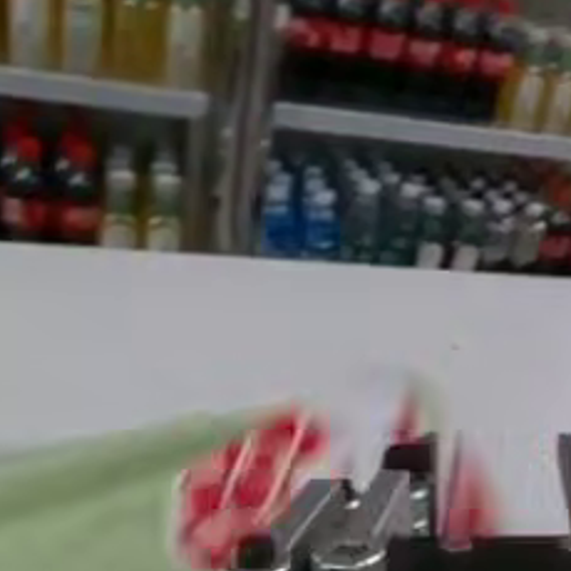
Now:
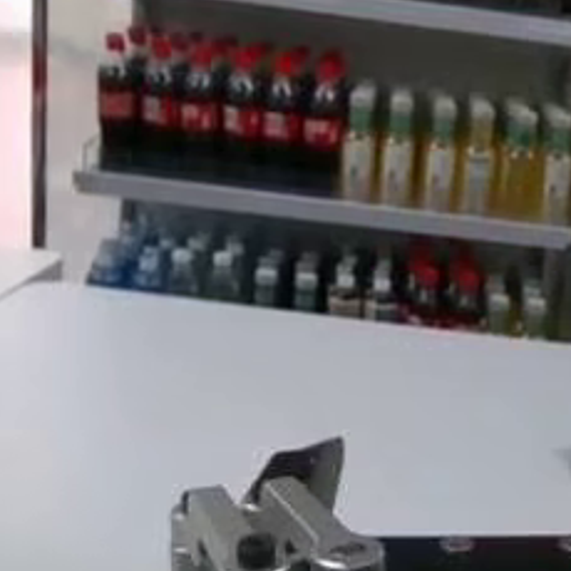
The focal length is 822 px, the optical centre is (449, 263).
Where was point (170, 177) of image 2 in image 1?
out of view
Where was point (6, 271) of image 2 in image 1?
out of view
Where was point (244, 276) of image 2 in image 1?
out of view
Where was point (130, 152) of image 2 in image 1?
out of view
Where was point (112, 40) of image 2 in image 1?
out of view
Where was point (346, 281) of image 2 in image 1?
out of view
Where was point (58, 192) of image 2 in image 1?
out of view
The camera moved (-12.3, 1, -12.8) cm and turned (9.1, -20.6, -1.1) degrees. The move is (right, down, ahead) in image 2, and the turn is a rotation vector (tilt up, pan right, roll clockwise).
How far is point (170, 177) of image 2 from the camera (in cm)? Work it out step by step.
Match in image 1: out of view, so can't triangulate
Depth ≈ 144.4 cm
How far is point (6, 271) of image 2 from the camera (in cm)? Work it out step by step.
Match in image 1: out of view, so can't triangulate
Depth ≈ 68.5 cm
